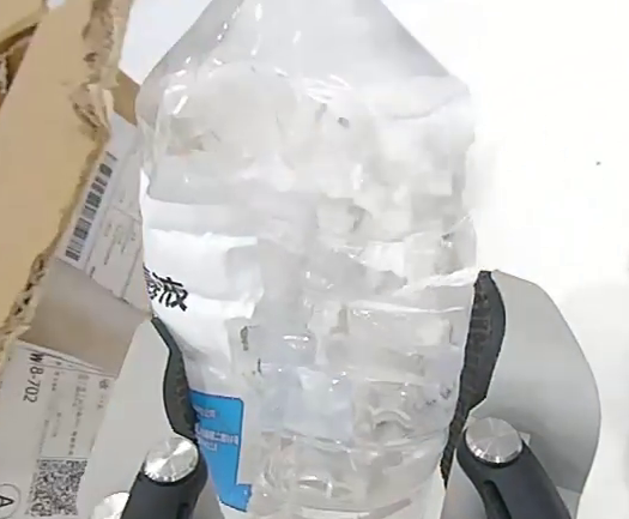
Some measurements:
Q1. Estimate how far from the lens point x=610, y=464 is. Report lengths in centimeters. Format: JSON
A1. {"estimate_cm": 20.8}

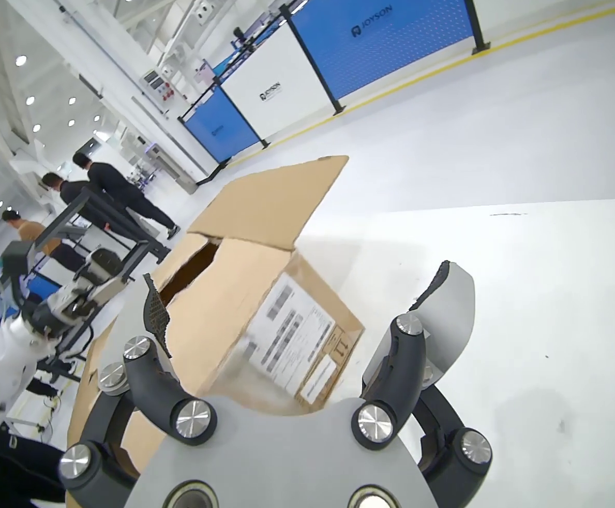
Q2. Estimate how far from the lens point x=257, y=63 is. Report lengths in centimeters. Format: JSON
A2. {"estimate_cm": 281.7}

